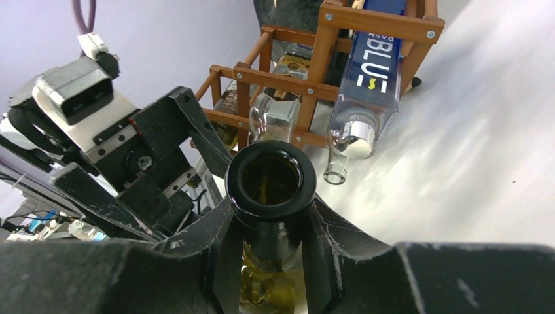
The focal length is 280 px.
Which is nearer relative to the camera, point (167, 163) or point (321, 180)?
point (167, 163)

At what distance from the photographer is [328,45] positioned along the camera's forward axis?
335mm

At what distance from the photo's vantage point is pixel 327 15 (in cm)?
30.0

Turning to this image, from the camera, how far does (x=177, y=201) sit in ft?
1.024

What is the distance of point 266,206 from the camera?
8.8 cm

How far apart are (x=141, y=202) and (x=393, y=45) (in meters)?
0.322

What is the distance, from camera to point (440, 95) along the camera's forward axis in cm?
44.0

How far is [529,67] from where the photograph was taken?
36.7 cm

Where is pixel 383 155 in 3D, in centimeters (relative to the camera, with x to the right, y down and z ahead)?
(16.6, -0.4, 43.8)

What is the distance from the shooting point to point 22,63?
2.049ft

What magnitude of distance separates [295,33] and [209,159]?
28.1 cm

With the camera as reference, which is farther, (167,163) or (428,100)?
(428,100)

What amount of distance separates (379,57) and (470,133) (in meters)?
0.165

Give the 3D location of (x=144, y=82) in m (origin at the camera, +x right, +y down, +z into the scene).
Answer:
(-0.351, -0.202, 0.750)

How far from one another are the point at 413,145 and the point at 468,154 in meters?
0.077

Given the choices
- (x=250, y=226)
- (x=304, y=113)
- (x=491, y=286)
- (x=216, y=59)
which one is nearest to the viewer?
(x=491, y=286)

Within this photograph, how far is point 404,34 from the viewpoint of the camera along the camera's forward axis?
0.291 meters

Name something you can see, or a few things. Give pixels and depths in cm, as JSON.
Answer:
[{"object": "rack", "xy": [319, 65], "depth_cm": 36.1}, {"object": "blue-labelled bottle", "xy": [374, 72], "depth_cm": 29.7}]
